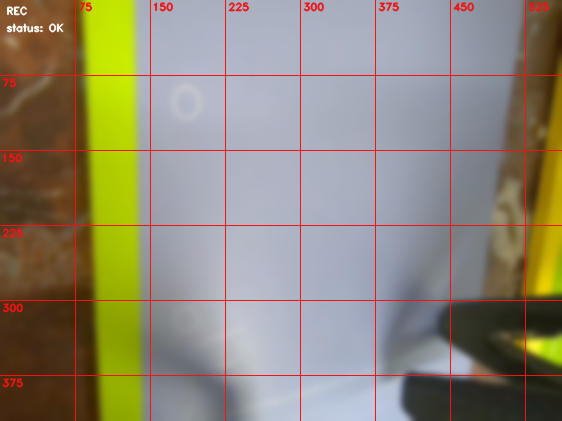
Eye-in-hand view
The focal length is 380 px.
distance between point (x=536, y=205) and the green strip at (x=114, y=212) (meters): 0.180
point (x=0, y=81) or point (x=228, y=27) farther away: point (x=228, y=27)
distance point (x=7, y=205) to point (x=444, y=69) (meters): 0.135
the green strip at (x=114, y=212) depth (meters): 0.080
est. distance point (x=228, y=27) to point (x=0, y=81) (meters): 0.052
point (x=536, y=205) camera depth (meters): 0.192
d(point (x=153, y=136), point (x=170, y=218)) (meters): 0.018
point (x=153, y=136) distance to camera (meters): 0.084
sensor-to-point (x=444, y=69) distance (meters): 0.143
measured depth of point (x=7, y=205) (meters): 0.068
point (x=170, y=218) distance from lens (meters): 0.088
